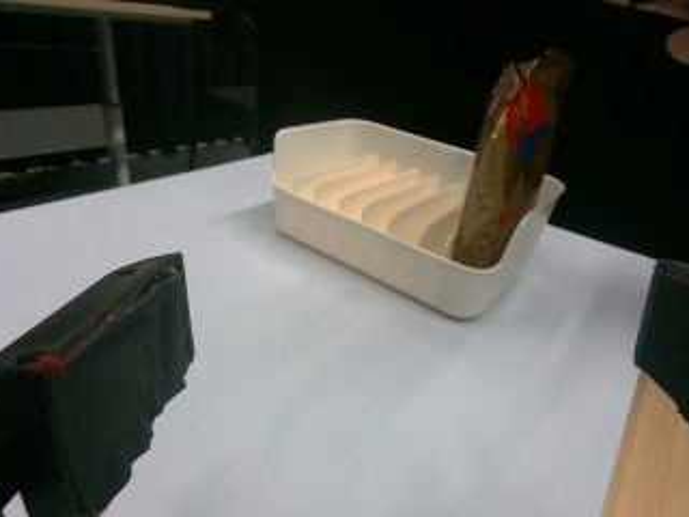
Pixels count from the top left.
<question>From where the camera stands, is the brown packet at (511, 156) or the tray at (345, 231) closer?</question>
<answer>the brown packet</answer>
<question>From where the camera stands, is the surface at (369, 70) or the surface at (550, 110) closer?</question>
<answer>the surface at (550, 110)</answer>
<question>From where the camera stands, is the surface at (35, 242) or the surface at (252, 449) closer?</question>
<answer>the surface at (252, 449)</answer>
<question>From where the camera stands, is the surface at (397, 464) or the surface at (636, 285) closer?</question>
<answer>the surface at (397, 464)</answer>
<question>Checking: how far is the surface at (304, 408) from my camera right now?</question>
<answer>10.4 in</answer>
